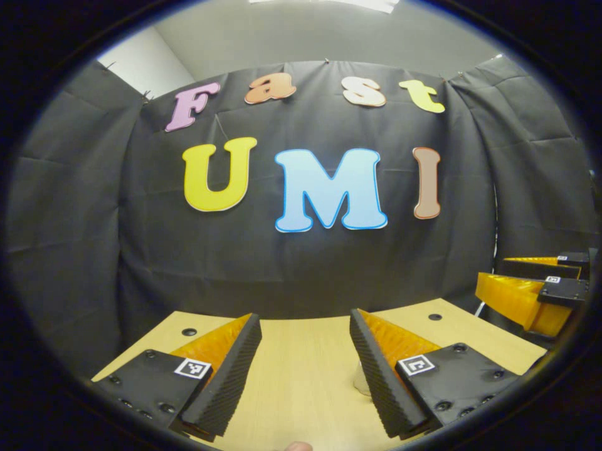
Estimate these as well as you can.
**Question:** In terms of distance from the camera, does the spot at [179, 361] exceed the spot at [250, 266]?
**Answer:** Nope.

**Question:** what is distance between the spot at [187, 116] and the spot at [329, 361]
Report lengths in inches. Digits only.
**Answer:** 38.6

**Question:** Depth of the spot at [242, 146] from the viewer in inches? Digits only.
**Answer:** 21.8

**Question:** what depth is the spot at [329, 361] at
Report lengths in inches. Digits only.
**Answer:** 15.3

